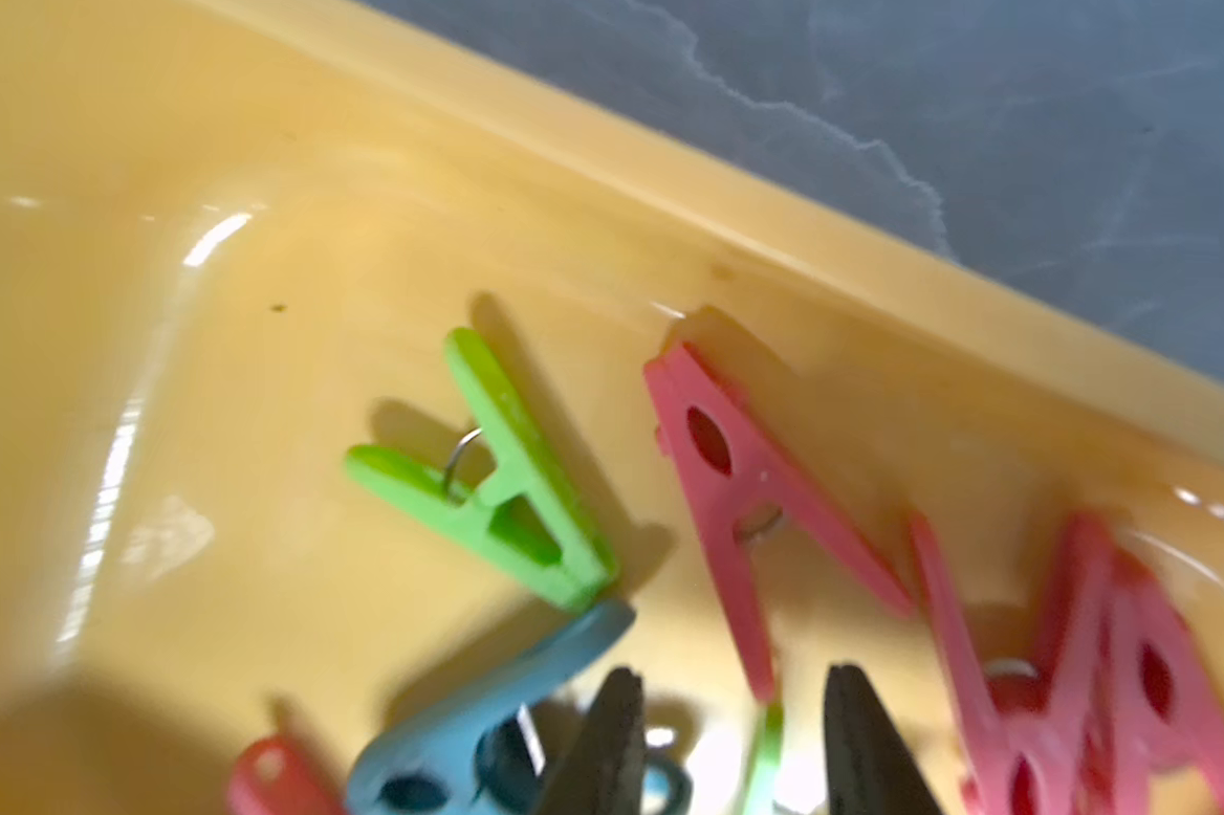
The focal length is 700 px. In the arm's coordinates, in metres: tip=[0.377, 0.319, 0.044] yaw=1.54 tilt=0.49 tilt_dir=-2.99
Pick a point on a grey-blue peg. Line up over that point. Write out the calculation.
Grey-blue peg: at (484, 740)
Where the gripper would land: (727, 637)
Error right in the image ≈ -0.041 m
Error up in the image ≈ -0.019 m
Image right, in the arm's axes = (cos(yaw), sin(yaw)) = (cos(1.54), sin(1.54)) = (0.031, 1.000)
Image up, in the arm's axes = (-sin(yaw), cos(yaw)) = (-1.000, 0.031)
Move = error right × image right + error up × image up = -0.041 × (0.031, 1.000) + (-0.019) × (-1.000, 0.031) = (0.018, -0.042) m
Target = tip + move = (0.377, 0.319) + (0.018, -0.042) = (0.395, 0.277) m
Length of the move = √(0.018² + (-0.042)²) = 0.046 m
Lined up before the move (within 0.02 m)? 0.046 ≥ 0.02, so no
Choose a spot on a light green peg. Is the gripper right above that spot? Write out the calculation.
Light green peg: at (758, 790)
Where the gripper would land: (727, 637)
Error right in the image ≈ 0.005 m
Error up in the image ≈ -0.028 m
Image right, in the arm's axes = (cos(yaw), sin(yaw)) = (cos(1.54), sin(1.54)) = (0.031, 1.000)
Image up, in the arm's axes = (-sin(yaw), cos(yaw)) = (-1.000, 0.031)
Move = error right × image right + error up × image up = 0.005 × (0.031, 1.000) + (-0.028) × (-1.000, 0.031) = (0.028, 0.004) m
Target = tip + move = (0.377, 0.319) + (0.028, 0.004) = (0.405, 0.323) m
Length of the move = √(0.028² + 0.004²) = 0.028 m
Lined up (within 0.02 m)? 0.028 ≥ 0.02, so no
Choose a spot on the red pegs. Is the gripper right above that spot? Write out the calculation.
Red pegs: at (1083, 714)
Where the gripper would land: (727, 637)
Error right in the image ≈ 0.055 m
Error up in the image ≈ -0.008 m
Image right, in the arm's axes = (cos(yaw), sin(yaw)) = (cos(1.54), sin(1.54)) = (0.031, 1.000)
Image up, in the arm's axes = (-sin(yaw), cos(yaw)) = (-1.000, 0.031)
Move = error right × image right + error up × image up = 0.055 × (0.031, 1.000) + (-0.008) × (-1.000, 0.031) = (0.010, 0.055) m
Target = tip + move = (0.377, 0.319) + (0.010, 0.055) = (0.387, 0.374) m
Length of the move = √(0.010² + 0.055²) = 0.056 m
Lined up (within 0.02 m)? 0.056 ≥ 0.02, so no
